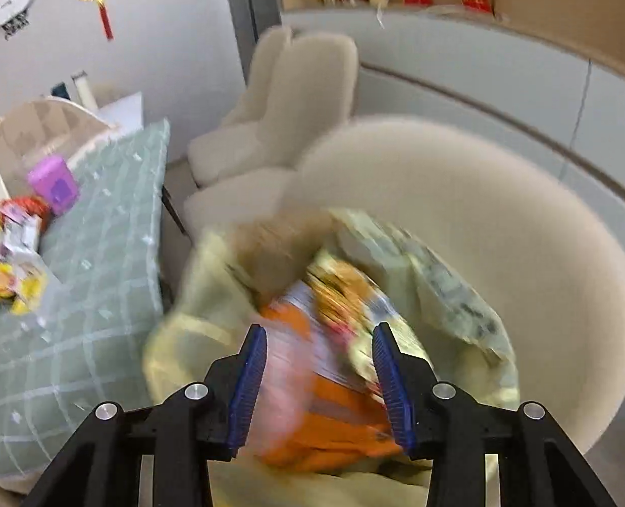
Query: please estimate depth for pixel (214, 27)
Use cm.
Result: Somewhere near 162.9 centimetres.
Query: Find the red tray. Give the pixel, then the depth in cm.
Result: I can't answer that: there isn't a red tray in the photo.
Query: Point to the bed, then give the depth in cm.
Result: I don't see the bed anywhere in the frame.
Query: Please determine how far apart pixel (304, 115) and pixel (233, 104) are. Use cm.
Result: I'd say 152.7 centimetres.
Query: Tell me the distance from the viewpoint to the trash bag seen at (444, 300). Use cm.
Result: Around 21.8 centimetres.
